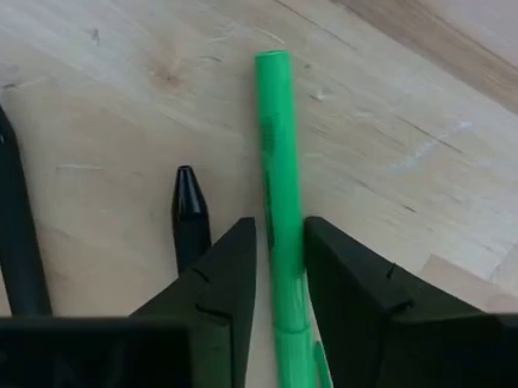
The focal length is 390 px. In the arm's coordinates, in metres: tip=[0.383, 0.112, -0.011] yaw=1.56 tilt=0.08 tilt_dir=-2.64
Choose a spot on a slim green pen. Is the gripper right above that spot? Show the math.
Slim green pen: at (275, 151)
Where the gripper would land: (285, 239)
Gap right in the image ≈ -0.003 m
Gap up in the image ≈ 0.026 m
Image right, in the arm's axes = (cos(yaw), sin(yaw)) = (cos(1.56), sin(1.56)) = (0.011, 1.000)
Image up, in the arm's axes = (-sin(yaw), cos(yaw)) = (-1.000, 0.011)
Move = gap right * image right + gap up * image up = -0.003 * (0.011, 1.000) + 0.026 * (-1.000, 0.011) = (-0.026, -0.003) m
Target = tip + move = (0.383, 0.112) + (-0.026, -0.003) = (0.357, 0.109) m
Length of the move = sqrt((-0.026)^2 + (-0.003)^2) = 0.026 m
Lined up (within 0.02 m)? 0.026 >= 0.02, so no
